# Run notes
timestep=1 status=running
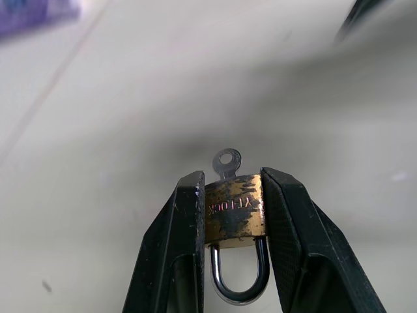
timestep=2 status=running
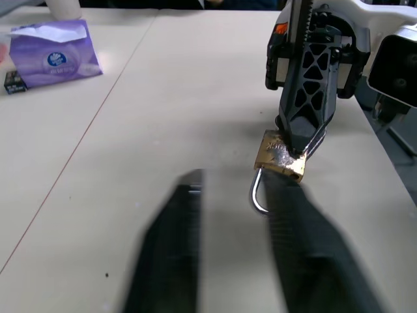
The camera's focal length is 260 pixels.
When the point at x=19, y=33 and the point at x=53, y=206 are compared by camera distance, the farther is the point at x=19, y=33.
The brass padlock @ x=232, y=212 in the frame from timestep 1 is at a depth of 0.08m.
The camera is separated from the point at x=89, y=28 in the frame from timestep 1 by 0.31m.
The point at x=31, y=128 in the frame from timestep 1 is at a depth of 0.21m.
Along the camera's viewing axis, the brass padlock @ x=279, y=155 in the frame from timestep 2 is 0.12m out.
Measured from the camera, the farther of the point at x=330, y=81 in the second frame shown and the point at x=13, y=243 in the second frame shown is the point at x=13, y=243 in the second frame shown.
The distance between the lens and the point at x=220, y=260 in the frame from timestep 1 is 0.09m.
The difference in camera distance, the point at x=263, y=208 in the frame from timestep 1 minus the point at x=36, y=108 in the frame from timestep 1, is -0.14m.
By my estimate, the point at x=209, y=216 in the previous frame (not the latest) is 0.09m from the camera.
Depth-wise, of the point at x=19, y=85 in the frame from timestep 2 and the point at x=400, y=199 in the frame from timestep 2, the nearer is the point at x=400, y=199 in the frame from timestep 2.
